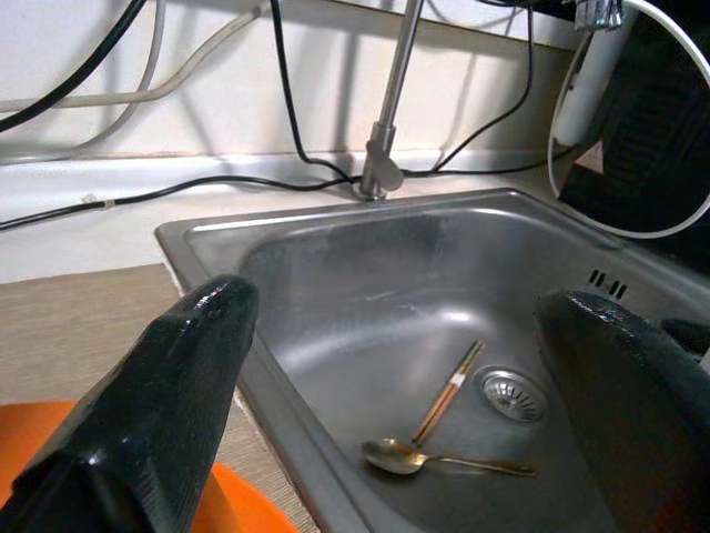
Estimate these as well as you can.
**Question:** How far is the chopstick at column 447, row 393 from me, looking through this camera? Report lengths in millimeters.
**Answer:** 573 mm

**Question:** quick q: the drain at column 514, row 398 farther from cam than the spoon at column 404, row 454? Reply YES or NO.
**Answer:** YES

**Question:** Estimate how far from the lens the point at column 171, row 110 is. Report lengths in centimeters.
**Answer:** 44.7 cm

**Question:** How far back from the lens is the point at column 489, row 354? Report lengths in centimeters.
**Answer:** 65.6 cm

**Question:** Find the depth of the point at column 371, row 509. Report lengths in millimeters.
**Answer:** 223 mm

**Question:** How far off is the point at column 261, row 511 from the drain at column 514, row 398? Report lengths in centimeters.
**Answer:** 47.6 cm

